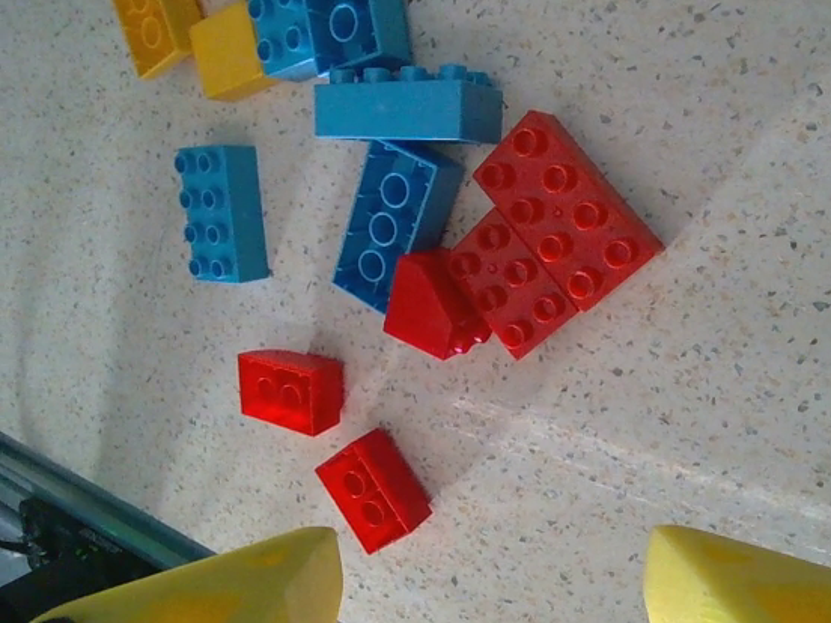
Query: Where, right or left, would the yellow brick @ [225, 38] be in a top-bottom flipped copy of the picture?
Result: left
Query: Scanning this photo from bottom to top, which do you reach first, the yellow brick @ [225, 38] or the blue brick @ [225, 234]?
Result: the blue brick
